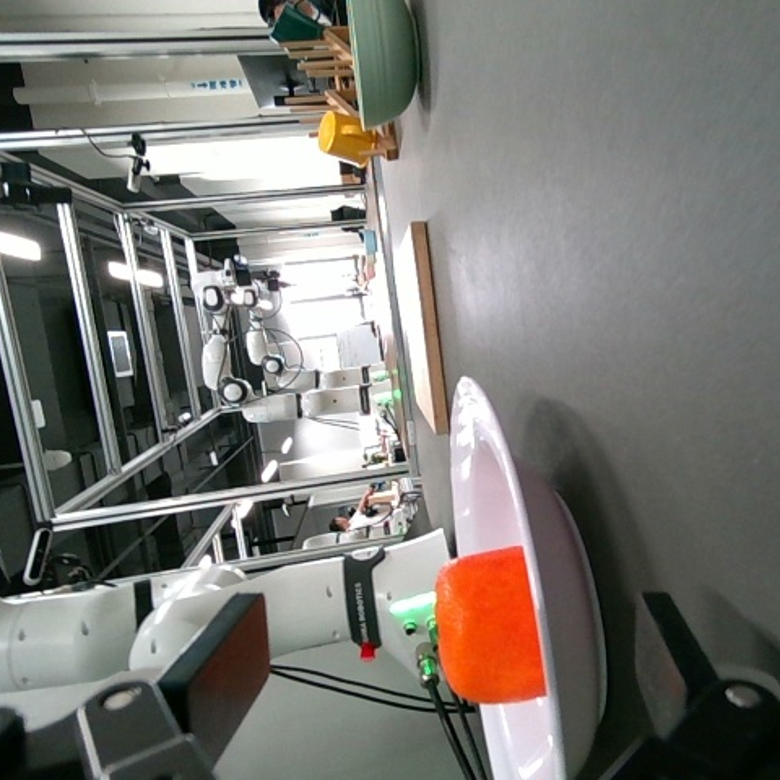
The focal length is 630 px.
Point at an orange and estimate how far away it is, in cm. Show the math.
Location: (486, 626)
Endpoints: (477, 552), (496, 702)
Apparent size = sqrt((496 - 477)^2 + (702 - 552)^2) = 151 px
Physical size: about 6.4 cm
Depth = focal length * physical size / apparent size = 630 * 6.4 / 151 = 26.7 cm
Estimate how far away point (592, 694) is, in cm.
20.4
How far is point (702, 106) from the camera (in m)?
0.130
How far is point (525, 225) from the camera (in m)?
0.281
